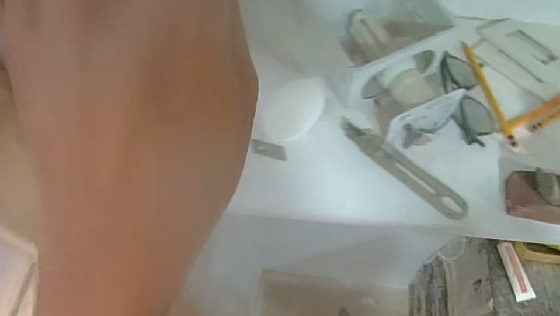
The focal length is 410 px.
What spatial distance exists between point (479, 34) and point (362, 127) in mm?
234

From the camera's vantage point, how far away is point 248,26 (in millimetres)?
571

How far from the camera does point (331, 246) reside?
1.976 metres

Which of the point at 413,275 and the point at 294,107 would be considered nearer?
the point at 294,107

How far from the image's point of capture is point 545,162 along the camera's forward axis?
1.523 feet

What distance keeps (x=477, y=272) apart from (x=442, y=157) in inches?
33.08

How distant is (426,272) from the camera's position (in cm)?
163.1

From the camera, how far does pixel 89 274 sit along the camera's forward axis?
0.496ft

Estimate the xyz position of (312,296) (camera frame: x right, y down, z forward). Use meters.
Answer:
(0.163, 0.675, 1.966)

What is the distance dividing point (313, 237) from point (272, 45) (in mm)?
1525

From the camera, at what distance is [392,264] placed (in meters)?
1.910

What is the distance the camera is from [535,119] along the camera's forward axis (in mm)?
478

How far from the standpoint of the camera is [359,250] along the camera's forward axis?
77.24 inches

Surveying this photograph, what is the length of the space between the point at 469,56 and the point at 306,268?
159.7 centimetres

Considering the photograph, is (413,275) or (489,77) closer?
(489,77)

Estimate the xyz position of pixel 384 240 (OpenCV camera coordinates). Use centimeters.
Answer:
(50.8, 39.9, 192.5)

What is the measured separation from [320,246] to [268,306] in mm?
377

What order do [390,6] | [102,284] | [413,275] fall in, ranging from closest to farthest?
[102,284]
[390,6]
[413,275]

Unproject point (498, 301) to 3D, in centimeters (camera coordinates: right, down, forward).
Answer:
(55.6, 36.4, 98.5)

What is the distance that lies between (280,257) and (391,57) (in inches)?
64.08

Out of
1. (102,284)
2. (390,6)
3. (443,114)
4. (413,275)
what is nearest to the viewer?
(102,284)

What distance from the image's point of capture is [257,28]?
571 millimetres

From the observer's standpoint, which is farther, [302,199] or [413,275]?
[413,275]
